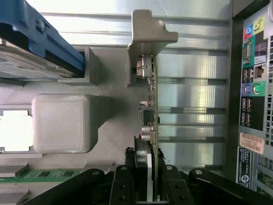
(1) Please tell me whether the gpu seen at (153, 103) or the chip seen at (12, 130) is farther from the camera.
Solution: chip
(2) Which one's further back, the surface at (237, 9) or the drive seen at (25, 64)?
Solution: surface at (237, 9)
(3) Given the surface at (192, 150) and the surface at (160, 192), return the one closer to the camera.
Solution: surface at (160, 192)
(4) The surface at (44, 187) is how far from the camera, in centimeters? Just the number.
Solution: 21.7
